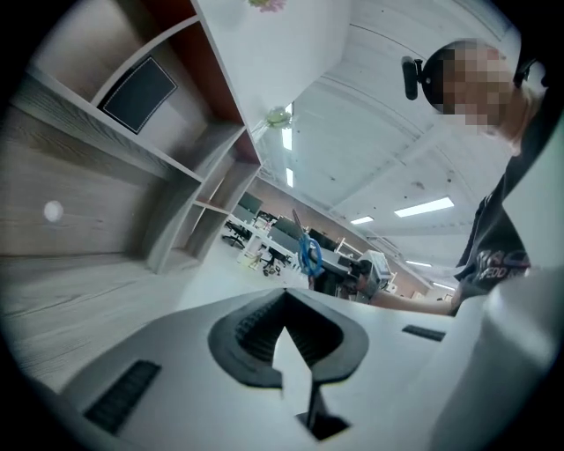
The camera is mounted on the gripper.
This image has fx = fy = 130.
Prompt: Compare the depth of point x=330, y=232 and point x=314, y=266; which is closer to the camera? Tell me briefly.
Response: Should be point x=314, y=266.

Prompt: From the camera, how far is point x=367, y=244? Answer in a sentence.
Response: That's 4.42 metres.

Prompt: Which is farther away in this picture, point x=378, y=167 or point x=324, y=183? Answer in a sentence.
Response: The more distant is point x=324, y=183.

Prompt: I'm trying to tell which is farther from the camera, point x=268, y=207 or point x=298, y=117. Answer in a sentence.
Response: I'd go with point x=268, y=207.

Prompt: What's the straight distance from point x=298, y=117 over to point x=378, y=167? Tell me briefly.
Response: 1.72 metres

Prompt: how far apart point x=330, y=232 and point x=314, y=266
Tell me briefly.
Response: About 4.64 metres, straight-line.

